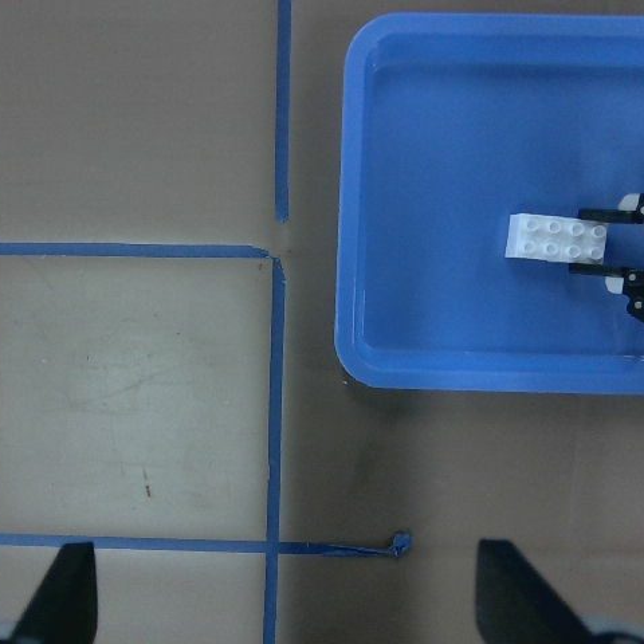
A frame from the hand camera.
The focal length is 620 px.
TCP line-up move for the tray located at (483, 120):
Right: 16.6 centimeters; up: 17.5 centimeters
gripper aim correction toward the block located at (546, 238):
Right: 20.8 centimeters; up: 8.7 centimeters
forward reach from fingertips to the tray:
32.7 centimeters
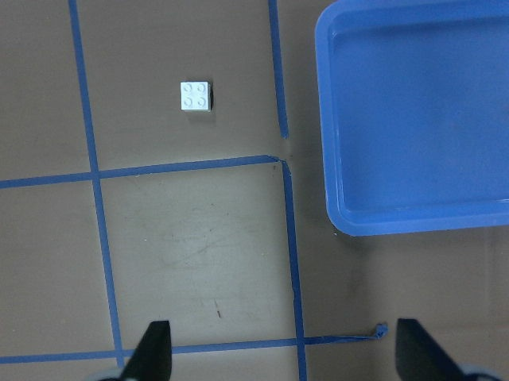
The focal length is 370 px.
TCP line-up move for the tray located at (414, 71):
Right: 17.2 centimeters; up: 16.7 centimeters
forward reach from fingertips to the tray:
29.7 centimeters
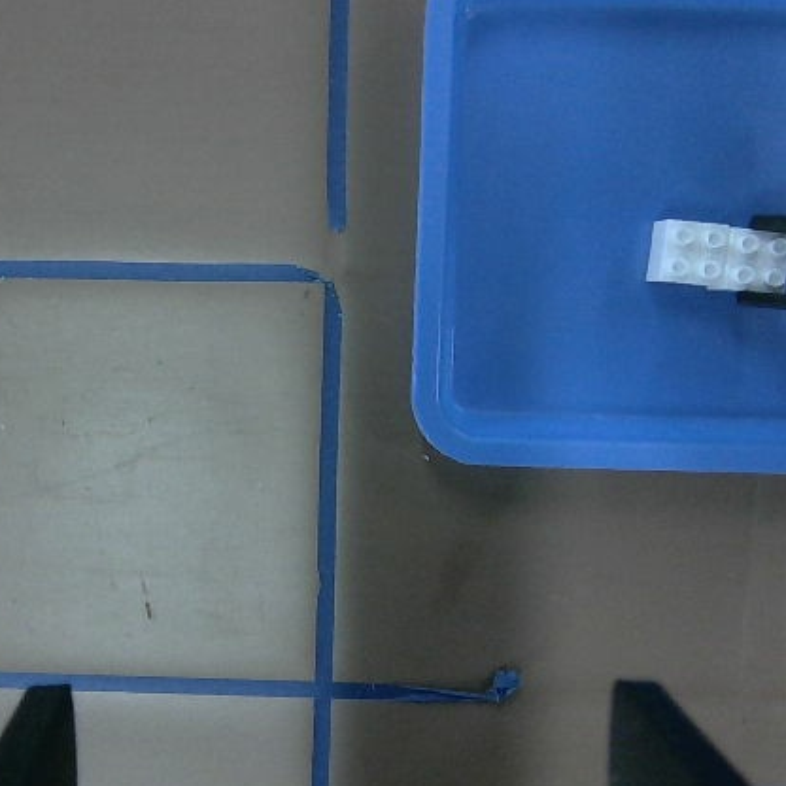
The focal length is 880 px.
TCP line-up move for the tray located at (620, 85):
Right: 16.6 centimeters; up: 17.7 centimeters
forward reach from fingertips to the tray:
32.8 centimeters
